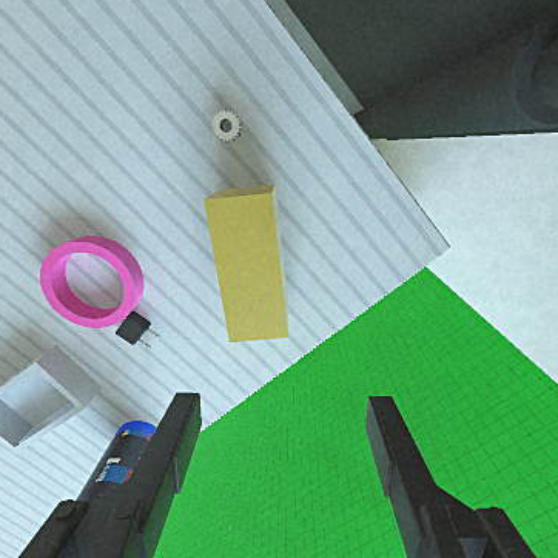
| fingertips to the gear | left by 2.4 inches, then up by 4.8 inches, then forward by 9.0 inches |
| TCP approach offset of the block | 7.2 inches |
| Tool tip up/down in camera frame to the spot at pixel column 552, row 497 | down |
